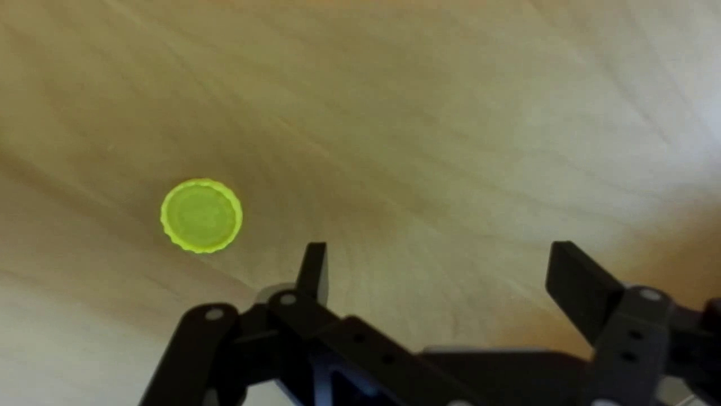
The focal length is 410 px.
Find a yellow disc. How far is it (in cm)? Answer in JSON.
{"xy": [201, 212], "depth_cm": 17.3}
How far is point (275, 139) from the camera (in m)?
0.17
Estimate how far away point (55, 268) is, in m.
0.18
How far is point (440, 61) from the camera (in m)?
0.17
